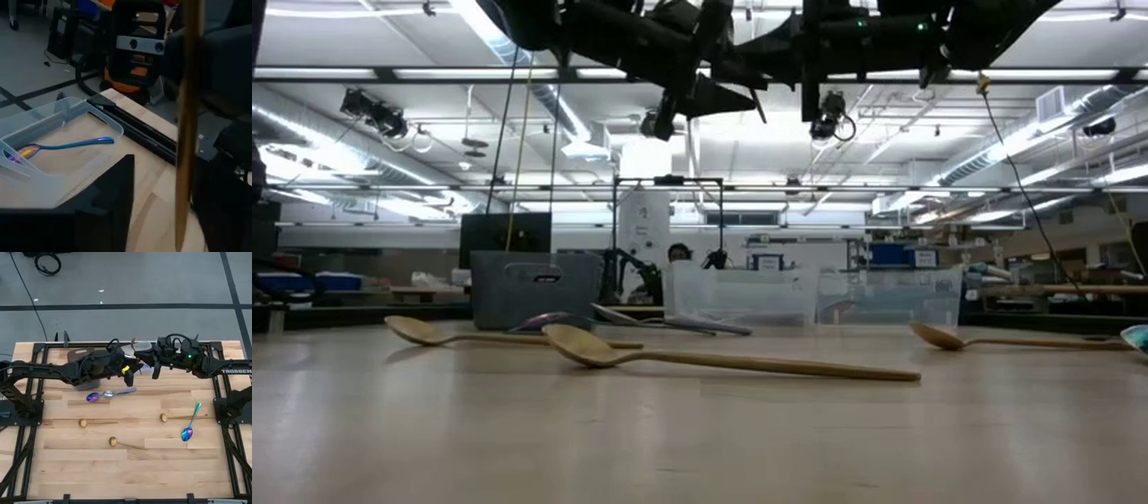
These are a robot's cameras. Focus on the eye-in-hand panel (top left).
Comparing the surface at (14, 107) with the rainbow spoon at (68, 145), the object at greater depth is the surface at (14, 107).
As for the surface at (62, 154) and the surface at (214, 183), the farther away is the surface at (62, 154).
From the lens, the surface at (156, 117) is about 70 cm away.
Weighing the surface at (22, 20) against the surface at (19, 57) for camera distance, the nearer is the surface at (19, 57).
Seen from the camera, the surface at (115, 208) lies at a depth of 6 cm.
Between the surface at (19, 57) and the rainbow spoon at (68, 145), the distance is 249 cm.
